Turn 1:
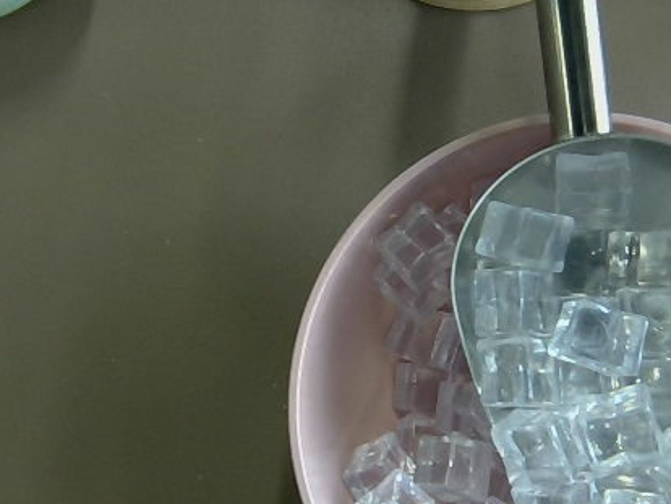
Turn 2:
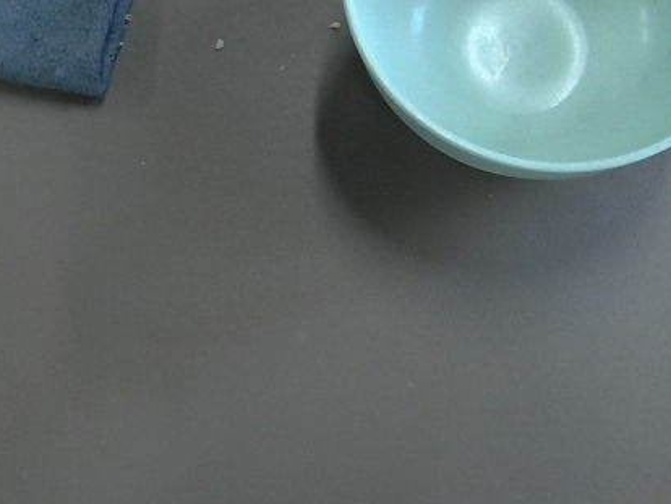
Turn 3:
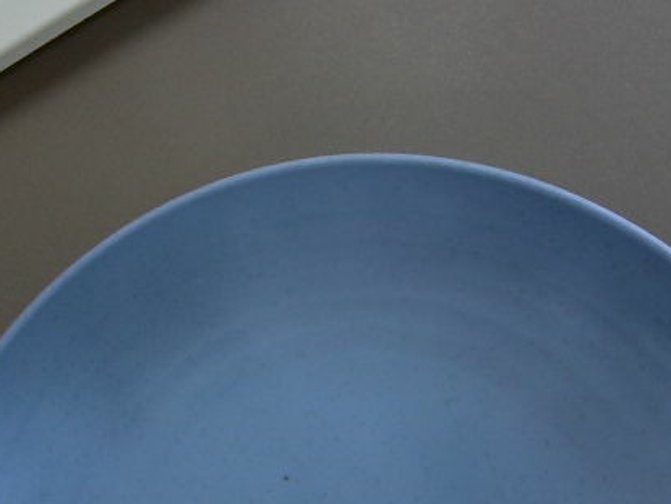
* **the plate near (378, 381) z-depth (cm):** 20.0
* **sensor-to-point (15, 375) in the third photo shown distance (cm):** 19.3
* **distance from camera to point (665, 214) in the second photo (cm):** 28.3
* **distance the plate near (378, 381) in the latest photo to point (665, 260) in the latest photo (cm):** 7.7
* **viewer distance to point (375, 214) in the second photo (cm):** 28.4
